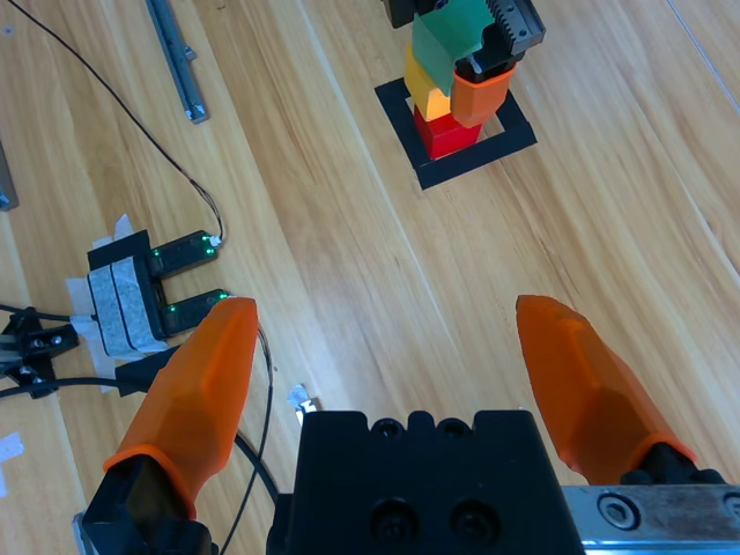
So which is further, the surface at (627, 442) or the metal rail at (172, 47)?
metal rail at (172, 47)
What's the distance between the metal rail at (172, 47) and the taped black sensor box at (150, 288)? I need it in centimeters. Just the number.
21.6
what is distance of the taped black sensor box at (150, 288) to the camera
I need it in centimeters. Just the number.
35.8
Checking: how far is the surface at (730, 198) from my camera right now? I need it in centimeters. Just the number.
34.9
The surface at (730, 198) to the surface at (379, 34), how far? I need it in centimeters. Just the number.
31.6
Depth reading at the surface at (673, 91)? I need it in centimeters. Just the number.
36.6
